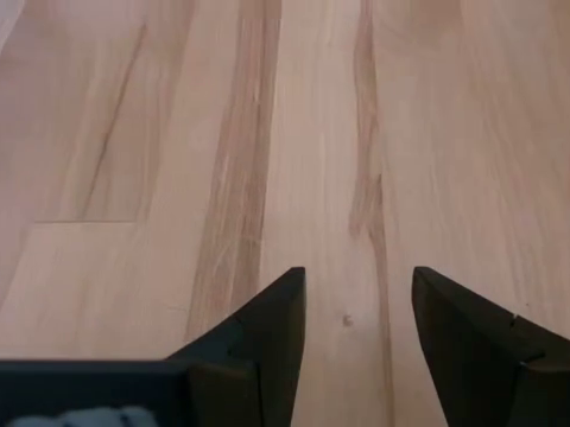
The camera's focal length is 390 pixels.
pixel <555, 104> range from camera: 16.3 cm
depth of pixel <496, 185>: 15.0 cm
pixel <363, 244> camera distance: 14.6 cm
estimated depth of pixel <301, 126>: 17.1 cm
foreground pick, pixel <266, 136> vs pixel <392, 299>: pixel <392, 299>
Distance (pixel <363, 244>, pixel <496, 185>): 6.1 cm
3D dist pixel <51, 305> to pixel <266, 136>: 10.5 cm
